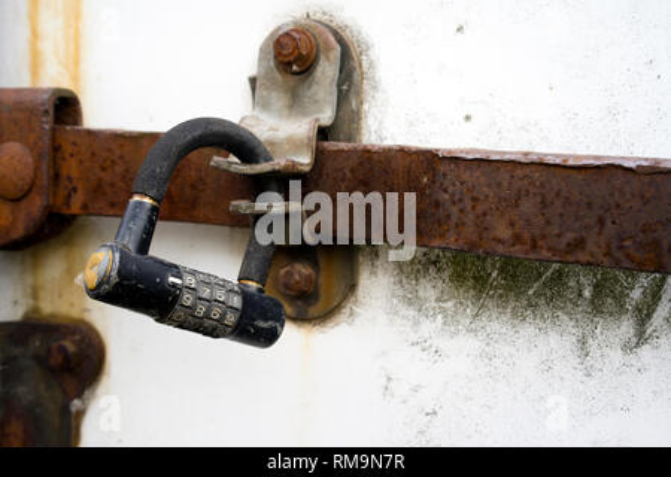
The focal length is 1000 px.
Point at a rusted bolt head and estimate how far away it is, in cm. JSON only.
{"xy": [294, 51], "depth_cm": 43.4}
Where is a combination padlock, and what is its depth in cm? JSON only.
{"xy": [179, 282], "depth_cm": 36.7}
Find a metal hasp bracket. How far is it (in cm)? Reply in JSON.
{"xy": [291, 136], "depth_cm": 42.6}
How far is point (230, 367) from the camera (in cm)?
46.9
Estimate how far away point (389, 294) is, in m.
0.450
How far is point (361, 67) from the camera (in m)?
0.449
